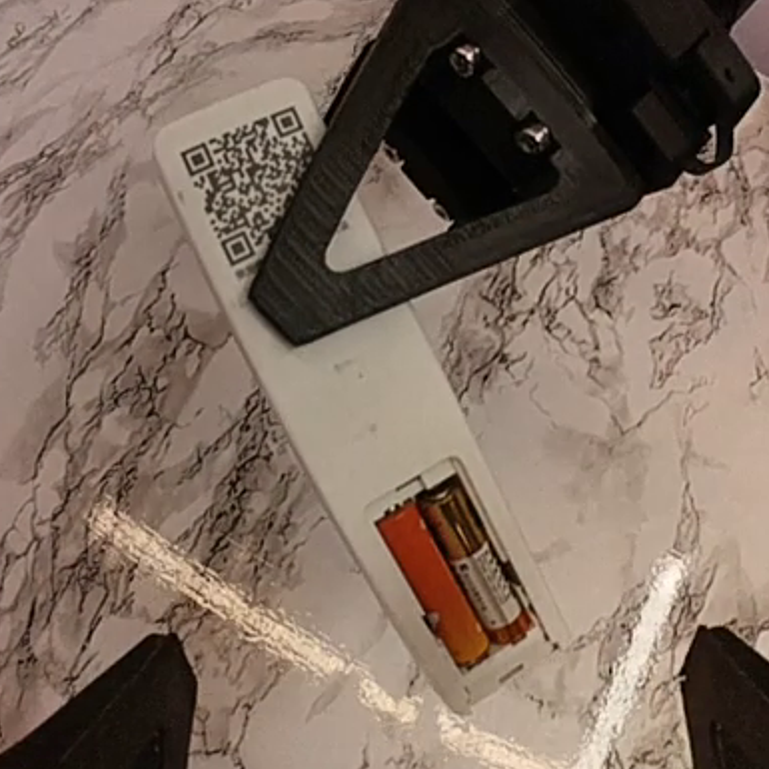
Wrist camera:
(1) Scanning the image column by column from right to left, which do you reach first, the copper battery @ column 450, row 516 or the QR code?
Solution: The copper battery.
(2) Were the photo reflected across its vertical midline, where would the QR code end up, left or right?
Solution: Right.
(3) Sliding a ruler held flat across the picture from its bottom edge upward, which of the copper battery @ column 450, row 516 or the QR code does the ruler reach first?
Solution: The copper battery.
